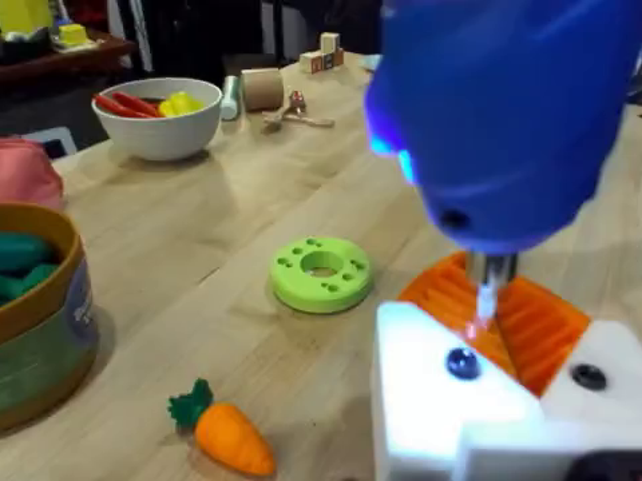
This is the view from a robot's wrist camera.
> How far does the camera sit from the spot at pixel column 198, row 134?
59.5cm.
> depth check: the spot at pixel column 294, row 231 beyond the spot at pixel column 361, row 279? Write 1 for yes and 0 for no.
1
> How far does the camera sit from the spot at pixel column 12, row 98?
318.9cm.
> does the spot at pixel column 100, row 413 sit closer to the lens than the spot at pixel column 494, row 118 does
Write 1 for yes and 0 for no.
0
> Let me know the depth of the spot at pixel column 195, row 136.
59.5cm.
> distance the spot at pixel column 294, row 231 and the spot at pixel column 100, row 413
24.1cm.
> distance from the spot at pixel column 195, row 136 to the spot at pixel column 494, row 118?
55.9cm.
